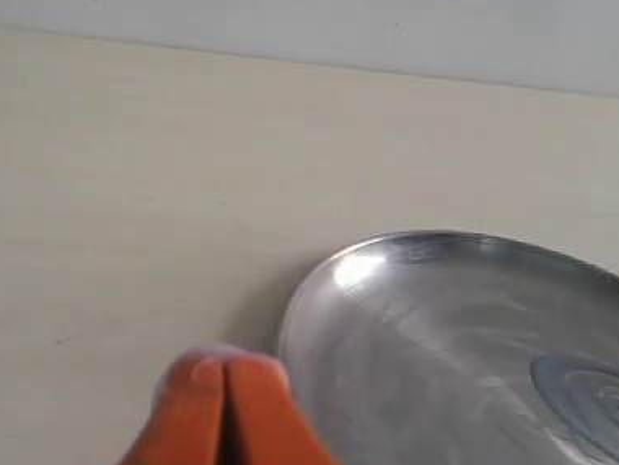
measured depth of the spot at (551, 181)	23.3 inches.
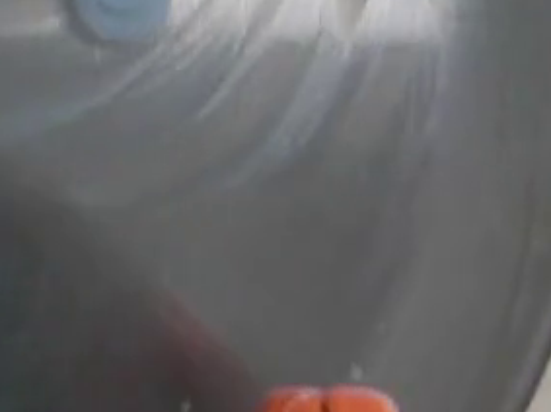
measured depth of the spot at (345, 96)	7.3 inches.
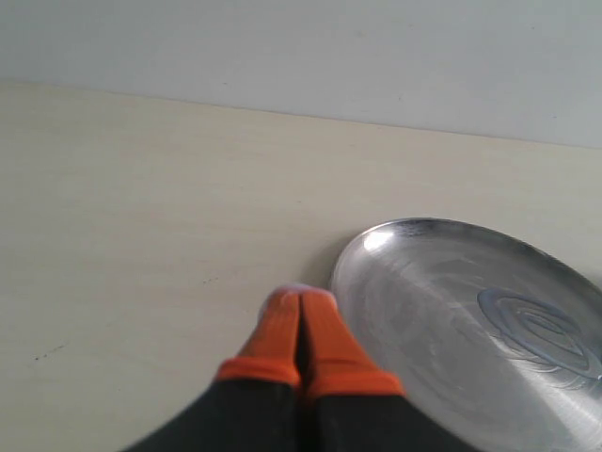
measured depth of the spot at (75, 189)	17.5 inches.
